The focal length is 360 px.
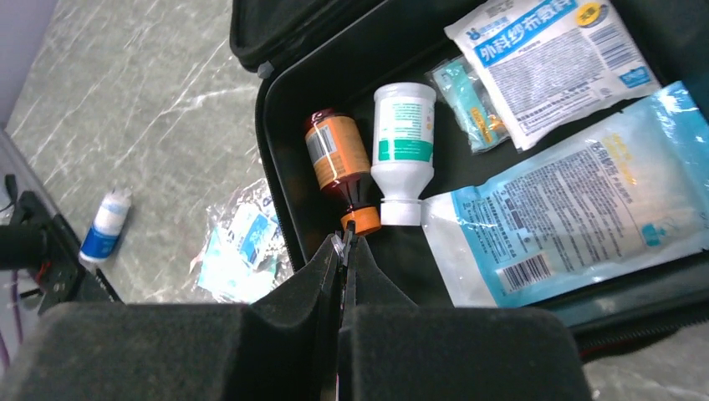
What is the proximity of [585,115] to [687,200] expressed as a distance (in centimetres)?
7.3

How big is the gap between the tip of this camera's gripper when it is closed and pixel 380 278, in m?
0.054

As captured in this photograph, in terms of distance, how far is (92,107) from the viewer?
0.506 m

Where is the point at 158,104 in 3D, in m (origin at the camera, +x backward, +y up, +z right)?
(-0.443, 0.117, -0.250)

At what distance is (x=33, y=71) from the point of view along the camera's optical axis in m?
0.590

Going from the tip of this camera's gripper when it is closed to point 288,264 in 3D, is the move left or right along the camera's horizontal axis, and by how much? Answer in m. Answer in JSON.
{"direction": "left", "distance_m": 0.063}

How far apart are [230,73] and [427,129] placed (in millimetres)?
252

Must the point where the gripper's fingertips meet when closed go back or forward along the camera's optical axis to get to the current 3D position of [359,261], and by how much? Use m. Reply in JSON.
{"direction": "back", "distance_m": 0.038}

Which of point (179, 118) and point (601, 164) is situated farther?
point (179, 118)

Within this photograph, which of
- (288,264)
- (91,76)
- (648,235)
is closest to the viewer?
(648,235)

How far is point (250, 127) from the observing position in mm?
376

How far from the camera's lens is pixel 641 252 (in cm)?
21.2

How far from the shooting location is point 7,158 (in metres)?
0.599

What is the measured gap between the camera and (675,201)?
20.5cm

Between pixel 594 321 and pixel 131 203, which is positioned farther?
pixel 131 203

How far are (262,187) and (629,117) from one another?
0.976ft

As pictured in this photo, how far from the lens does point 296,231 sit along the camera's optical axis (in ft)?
0.792

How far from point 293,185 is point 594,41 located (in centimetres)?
21.5

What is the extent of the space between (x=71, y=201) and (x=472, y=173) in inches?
21.74

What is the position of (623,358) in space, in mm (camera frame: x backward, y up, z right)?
(-227, -101, 166)

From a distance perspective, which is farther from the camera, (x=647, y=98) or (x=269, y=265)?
(x=269, y=265)

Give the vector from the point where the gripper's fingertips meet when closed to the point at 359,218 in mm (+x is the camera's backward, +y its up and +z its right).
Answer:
(-120, 4, 4)

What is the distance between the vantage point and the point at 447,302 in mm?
268

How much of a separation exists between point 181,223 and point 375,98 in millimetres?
278

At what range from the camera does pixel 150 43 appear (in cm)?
46.1

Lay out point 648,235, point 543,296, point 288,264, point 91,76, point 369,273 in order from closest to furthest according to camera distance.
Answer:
point 369,273 → point 648,235 → point 543,296 → point 288,264 → point 91,76

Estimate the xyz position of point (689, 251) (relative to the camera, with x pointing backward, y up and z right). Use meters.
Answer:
(-0.204, -0.030, 0.186)
